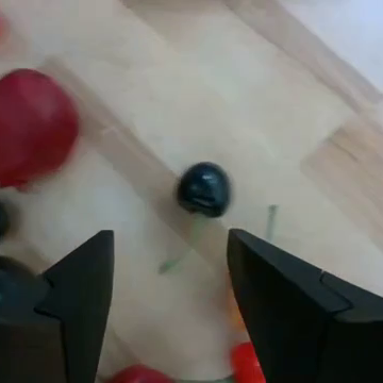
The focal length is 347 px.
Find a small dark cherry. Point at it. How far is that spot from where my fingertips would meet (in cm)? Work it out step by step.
Where the fingertips would meet: at (178, 249), depth ≈ 10.9 cm
Small dark cherry: at (202, 189), depth ≈ 14.7 cm
Ahead = object depth - fingertip depth = 14.7 - 10.9 = 3.8 cm
Right of the fingertips ≈ 1.4 cm
Down from the fingertips ≈ -1.9 cm
Straight-line distance = sqrt(ahead^2 + right^2 + down^2) = sqrt(3.8^2 + 1.4^2 + (-1.9)^2) = 4.5 cm
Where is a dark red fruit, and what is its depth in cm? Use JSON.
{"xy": [25, 127], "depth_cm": 13.5}
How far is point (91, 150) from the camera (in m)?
0.171
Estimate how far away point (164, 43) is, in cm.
17.5
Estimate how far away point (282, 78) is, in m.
0.168
